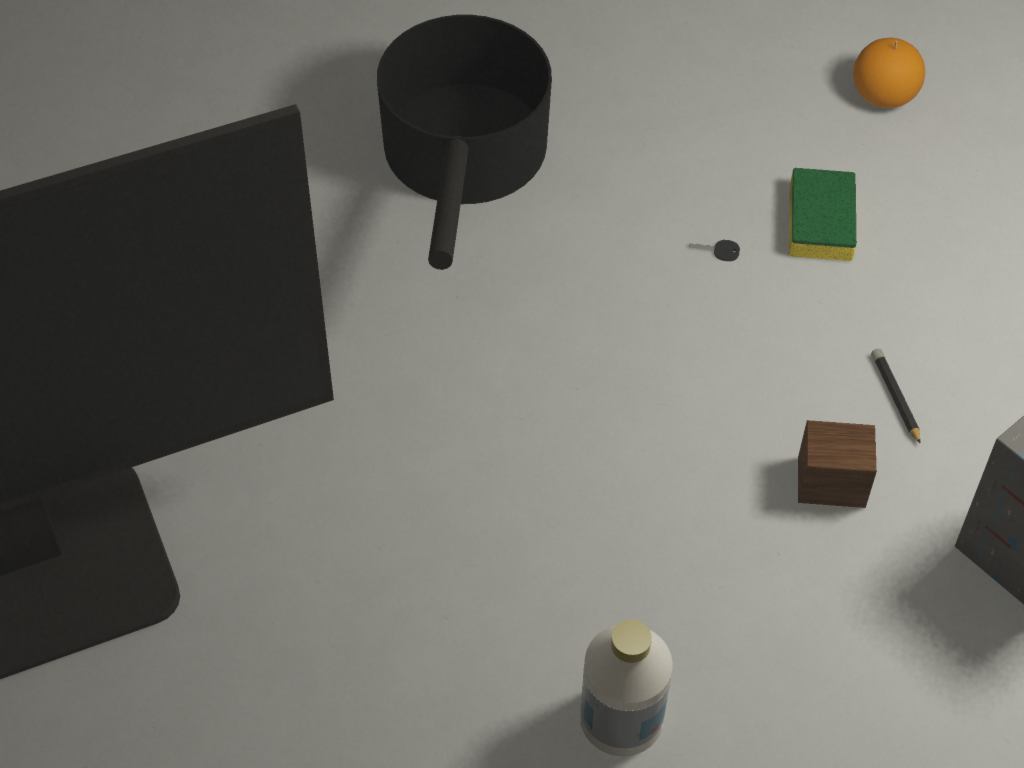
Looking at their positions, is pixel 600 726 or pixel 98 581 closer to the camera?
pixel 600 726

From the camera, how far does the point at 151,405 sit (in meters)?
1.468

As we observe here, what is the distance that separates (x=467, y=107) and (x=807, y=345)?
0.439 m

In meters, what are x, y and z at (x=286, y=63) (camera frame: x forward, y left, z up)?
(1.954, 0.236, 0.335)

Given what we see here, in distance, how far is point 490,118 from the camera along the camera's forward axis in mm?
1905

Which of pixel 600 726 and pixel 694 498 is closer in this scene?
pixel 600 726

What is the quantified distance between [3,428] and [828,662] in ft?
2.263

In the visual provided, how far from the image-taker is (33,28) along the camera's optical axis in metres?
1.981

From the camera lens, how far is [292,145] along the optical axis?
130.7 cm

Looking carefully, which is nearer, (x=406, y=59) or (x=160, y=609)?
(x=160, y=609)

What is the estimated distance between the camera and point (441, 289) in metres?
1.778

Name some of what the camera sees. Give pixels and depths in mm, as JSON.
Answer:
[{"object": "sponge", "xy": [822, 214], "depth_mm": 1803}, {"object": "pot", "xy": [463, 99], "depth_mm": 1920}]

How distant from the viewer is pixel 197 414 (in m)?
1.501

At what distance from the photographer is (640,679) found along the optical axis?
1417 mm

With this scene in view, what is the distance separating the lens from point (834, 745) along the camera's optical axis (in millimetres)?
1506

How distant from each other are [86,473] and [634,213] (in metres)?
0.619

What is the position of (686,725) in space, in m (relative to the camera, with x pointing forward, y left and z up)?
(1.515, -0.141, -0.277)

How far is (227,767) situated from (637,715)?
33.1 cm
